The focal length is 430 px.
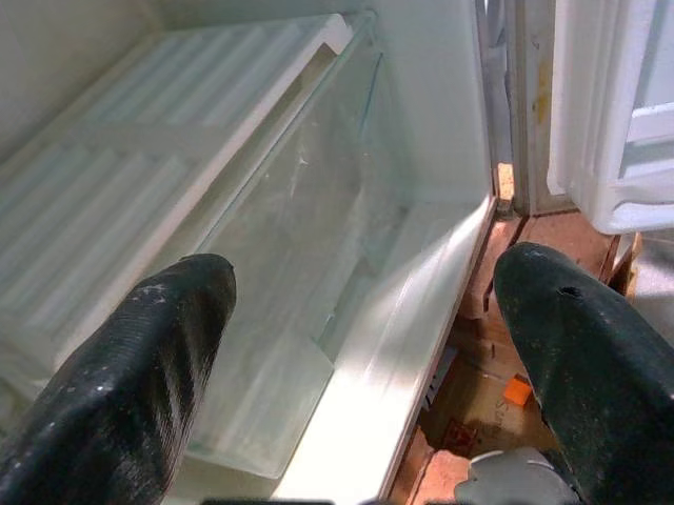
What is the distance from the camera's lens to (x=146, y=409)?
0.205ft

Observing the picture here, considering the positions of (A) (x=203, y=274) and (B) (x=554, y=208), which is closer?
(A) (x=203, y=274)

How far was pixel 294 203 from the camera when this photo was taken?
32.7 centimetres

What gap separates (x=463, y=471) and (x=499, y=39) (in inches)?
15.79

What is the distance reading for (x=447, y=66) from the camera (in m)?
0.362

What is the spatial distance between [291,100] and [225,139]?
66mm

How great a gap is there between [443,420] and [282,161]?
45.4 cm

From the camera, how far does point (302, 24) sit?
32.0 centimetres

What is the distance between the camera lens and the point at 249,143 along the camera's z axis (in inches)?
10.79

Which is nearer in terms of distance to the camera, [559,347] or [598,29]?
[559,347]

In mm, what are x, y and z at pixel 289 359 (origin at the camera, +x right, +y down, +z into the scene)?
(-43, 92, 369)

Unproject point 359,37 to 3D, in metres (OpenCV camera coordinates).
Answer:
(0.016, -0.168, 0.333)

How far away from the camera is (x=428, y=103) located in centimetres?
40.1

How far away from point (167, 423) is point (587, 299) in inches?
2.82

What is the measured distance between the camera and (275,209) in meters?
0.308

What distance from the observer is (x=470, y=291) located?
47.5 cm

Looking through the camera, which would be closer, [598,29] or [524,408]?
[598,29]
